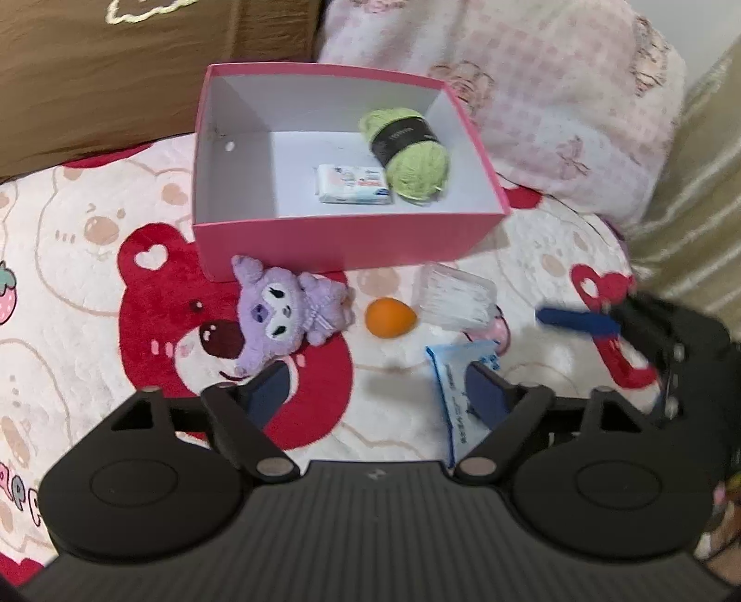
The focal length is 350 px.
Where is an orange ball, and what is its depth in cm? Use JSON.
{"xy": [389, 318], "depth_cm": 32.7}
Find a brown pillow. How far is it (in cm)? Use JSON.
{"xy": [122, 70], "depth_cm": 25.6}
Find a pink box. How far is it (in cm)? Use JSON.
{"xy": [268, 122], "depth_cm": 38.0}
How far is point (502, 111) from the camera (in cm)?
41.7
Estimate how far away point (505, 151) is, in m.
0.460
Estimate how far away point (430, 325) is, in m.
0.367
